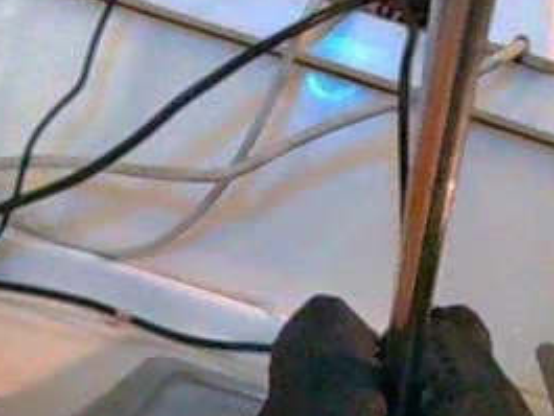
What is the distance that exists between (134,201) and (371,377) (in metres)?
0.484

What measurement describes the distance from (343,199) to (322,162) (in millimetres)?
28

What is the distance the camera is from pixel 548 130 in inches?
19.98

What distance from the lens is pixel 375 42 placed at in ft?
1.699

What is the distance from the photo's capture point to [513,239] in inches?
20.84

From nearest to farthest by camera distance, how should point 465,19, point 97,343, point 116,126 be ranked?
point 465,19 → point 97,343 → point 116,126

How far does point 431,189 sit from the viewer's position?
0.230ft

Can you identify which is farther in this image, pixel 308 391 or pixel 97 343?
pixel 97 343

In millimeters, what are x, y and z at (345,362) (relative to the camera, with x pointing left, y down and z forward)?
(-7, 15, 78)

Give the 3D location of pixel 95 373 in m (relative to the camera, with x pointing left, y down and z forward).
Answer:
(0.095, 0.087, 0.437)

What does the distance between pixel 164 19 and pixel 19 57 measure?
0.318 ft

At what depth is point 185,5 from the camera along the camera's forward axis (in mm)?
533

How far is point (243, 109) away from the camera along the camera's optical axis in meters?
0.539

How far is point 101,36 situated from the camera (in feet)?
1.798

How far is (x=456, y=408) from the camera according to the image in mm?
72

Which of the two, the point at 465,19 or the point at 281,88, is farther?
the point at 281,88

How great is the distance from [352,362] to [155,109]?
1.574 ft
